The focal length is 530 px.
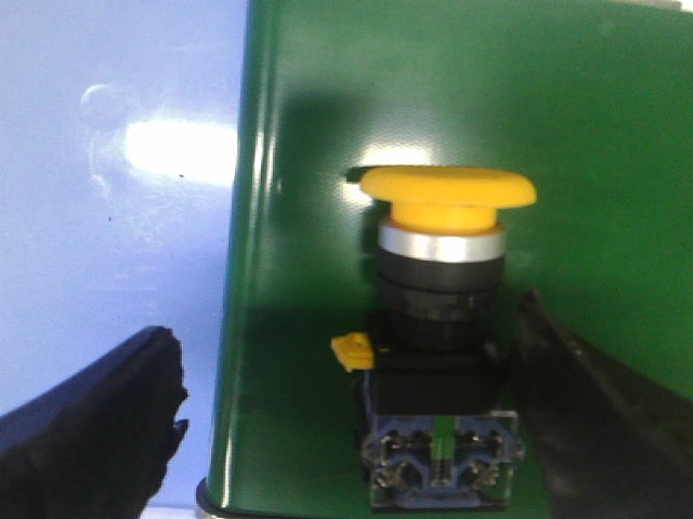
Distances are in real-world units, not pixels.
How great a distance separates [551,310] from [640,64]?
6.7 centimetres

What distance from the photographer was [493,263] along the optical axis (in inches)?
4.58

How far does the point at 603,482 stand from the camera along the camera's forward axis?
0.081m

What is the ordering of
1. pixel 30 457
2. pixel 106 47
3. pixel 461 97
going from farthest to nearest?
pixel 106 47, pixel 461 97, pixel 30 457

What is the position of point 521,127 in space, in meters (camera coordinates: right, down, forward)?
(0.045, -0.028, 0.137)

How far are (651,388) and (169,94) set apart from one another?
0.576 ft

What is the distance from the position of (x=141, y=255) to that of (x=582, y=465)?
0.543 feet

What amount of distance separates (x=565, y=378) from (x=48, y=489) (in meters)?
0.080

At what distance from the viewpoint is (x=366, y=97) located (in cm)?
13.3

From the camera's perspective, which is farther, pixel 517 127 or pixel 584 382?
pixel 517 127

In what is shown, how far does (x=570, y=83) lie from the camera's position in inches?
5.35

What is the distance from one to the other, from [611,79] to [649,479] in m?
0.101

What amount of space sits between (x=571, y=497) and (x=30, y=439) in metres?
0.083

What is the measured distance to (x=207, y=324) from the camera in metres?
0.207

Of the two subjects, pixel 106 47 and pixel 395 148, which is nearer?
pixel 395 148

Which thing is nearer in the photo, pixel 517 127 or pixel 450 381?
pixel 450 381

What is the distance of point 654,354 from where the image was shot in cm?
14.8

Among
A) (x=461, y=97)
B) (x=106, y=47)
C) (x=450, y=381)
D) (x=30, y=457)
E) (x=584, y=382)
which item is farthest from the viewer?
(x=106, y=47)

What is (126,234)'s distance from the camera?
0.200 m

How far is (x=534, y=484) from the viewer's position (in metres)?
0.150

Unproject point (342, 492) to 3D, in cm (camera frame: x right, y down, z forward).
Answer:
(-0.1, 7.1, 14.8)

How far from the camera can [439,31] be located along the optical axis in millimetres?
132

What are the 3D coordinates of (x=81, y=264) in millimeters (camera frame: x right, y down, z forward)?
(-99, 11, 200)
